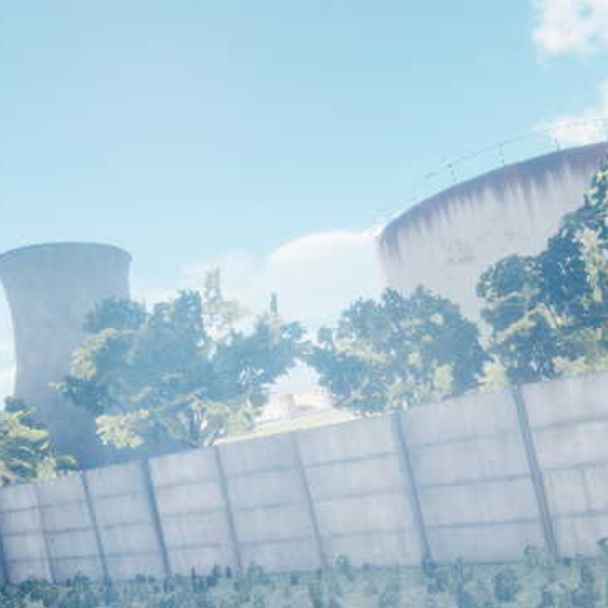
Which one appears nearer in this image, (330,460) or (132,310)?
(330,460)

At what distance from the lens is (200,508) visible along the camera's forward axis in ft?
50.5

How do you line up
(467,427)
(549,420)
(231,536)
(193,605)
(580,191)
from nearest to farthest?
(549,420), (467,427), (193,605), (231,536), (580,191)

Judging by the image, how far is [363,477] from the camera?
40.2 feet

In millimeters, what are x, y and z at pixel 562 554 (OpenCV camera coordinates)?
(5319, 5189, 9675)

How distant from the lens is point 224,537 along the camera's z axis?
48.7ft

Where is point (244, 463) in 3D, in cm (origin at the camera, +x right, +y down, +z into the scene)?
(-158, 450, 1455)

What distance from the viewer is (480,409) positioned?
10879mm

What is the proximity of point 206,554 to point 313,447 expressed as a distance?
528 cm

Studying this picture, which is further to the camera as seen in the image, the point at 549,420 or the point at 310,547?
the point at 310,547

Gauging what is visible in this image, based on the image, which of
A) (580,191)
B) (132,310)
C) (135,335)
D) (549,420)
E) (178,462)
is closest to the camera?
(549,420)

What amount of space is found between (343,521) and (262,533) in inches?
107

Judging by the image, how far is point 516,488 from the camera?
33.8 feet

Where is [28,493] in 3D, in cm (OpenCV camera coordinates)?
(-978, 702, 2011)

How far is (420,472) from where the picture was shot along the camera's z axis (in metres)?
11.6

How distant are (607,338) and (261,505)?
409 inches

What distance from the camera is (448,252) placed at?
76.4 meters

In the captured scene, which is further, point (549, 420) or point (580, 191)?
point (580, 191)

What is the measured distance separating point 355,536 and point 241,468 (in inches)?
152

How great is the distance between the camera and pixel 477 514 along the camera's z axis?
1076cm

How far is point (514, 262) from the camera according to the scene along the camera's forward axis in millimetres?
12346

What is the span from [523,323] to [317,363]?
10.7 meters

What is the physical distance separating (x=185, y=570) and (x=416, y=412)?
912 cm
